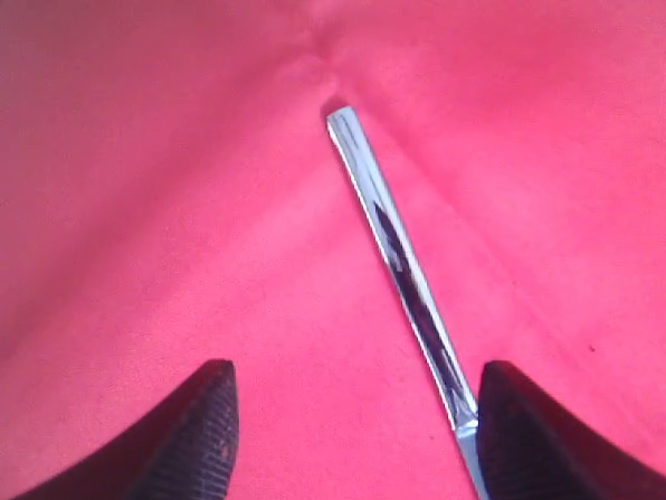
What distance is the knife at 402,281 from the robot's fingertips?
a: 0.13 metres
b: 0.05 metres
c: 0.07 metres
d: 0.09 metres
=> c: 0.07 metres
